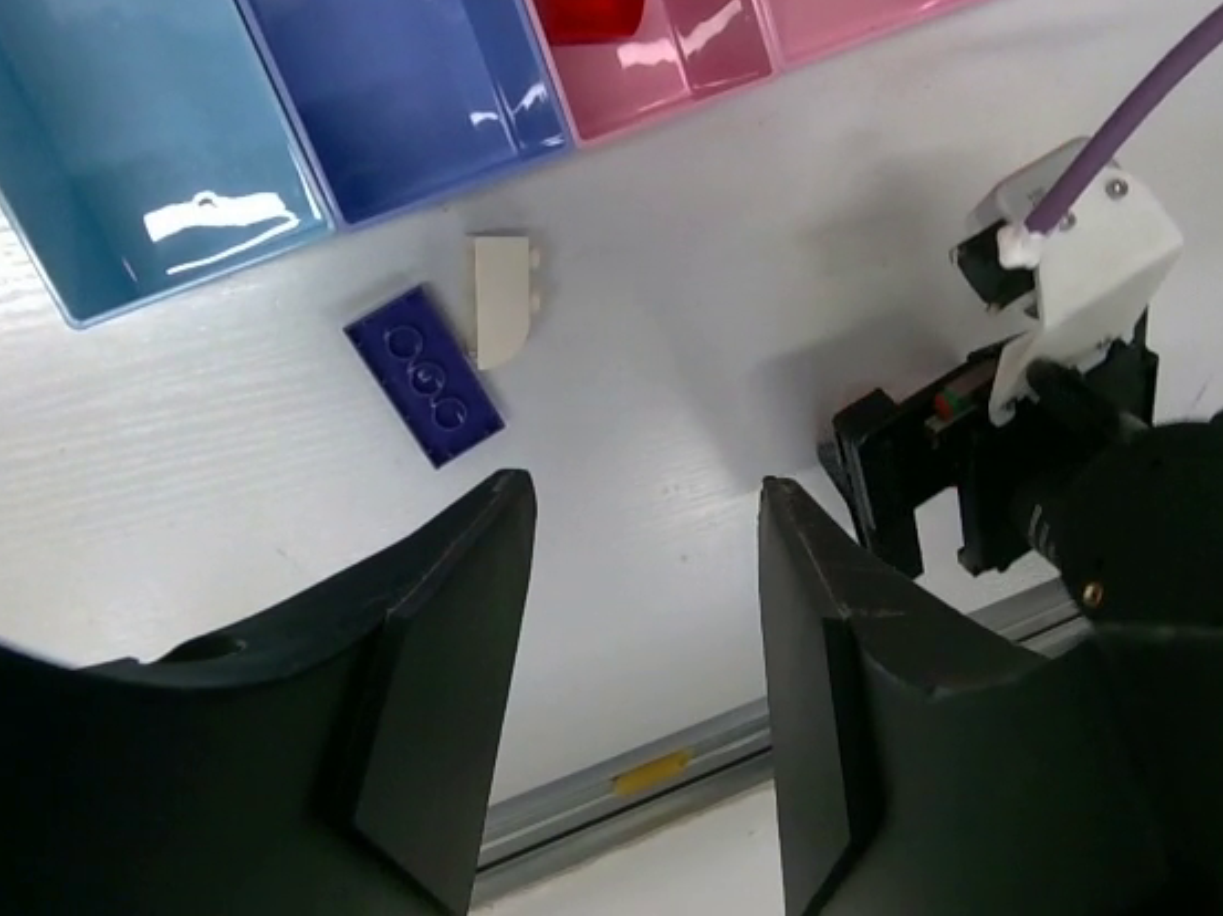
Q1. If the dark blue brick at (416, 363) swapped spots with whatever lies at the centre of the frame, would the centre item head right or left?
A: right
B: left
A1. B

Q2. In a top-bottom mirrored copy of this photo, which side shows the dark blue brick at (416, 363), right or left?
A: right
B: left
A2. B

